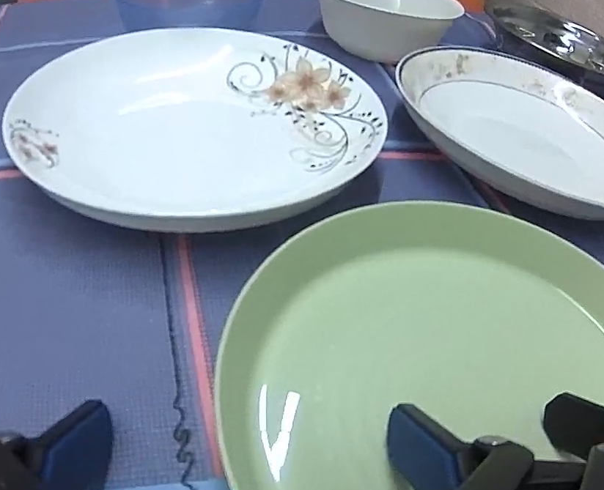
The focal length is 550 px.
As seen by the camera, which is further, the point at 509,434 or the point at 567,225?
the point at 567,225

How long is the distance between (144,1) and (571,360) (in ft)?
1.132

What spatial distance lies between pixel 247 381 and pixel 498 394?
0.285 feet

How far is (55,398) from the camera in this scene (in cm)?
15.1

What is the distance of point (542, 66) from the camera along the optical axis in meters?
0.362

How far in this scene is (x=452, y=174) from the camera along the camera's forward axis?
0.908 feet

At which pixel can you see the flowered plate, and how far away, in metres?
(194, 137), 0.266 metres

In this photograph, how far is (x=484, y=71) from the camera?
34.8 cm

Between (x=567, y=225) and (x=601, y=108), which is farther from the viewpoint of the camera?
(x=601, y=108)

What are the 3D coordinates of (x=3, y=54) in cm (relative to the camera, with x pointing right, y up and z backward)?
(-20.8, 13.9, -32.8)

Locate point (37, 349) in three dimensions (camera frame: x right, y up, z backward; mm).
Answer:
(-87, -34, -163)

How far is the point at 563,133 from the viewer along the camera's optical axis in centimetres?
32.8

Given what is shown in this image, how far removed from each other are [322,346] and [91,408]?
81 millimetres

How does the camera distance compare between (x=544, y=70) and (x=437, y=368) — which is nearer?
(x=437, y=368)

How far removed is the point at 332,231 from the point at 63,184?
0.110m

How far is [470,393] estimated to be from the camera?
174mm

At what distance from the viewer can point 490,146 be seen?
0.301 meters

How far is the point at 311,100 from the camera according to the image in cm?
28.8
